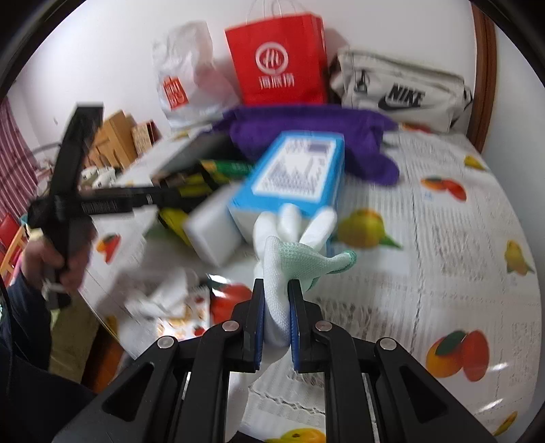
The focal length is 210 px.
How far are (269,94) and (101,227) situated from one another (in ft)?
1.68

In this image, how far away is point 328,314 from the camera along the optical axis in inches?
6.55

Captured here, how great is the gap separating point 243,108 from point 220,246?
42.0cm

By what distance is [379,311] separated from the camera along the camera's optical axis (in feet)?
0.52

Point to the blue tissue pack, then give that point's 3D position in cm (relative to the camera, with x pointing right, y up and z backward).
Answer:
(296, 170), at (2.0, 6.1, -20.3)

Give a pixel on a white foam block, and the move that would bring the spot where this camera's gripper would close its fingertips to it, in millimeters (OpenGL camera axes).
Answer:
(214,228), offset (-58, 39, -57)

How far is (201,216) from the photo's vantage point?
0.618 ft

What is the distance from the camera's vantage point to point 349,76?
1.260ft

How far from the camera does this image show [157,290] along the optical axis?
0.20 m

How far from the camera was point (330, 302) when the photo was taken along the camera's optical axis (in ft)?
0.57

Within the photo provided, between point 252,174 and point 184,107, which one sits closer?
point 252,174

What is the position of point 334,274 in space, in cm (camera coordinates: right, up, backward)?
(5.4, -4.0, -18.9)

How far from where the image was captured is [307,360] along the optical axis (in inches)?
2.40

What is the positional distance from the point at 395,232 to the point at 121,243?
1.261 feet

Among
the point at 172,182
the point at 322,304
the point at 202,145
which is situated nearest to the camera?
the point at 322,304

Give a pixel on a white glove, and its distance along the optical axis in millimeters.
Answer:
[276, 306], 95 millimeters

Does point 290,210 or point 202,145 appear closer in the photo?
point 290,210

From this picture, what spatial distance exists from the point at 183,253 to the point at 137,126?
945 millimetres

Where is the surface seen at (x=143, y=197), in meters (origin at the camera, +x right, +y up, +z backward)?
(-0.129, 0.033, -0.173)

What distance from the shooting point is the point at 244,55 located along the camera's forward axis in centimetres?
39.6
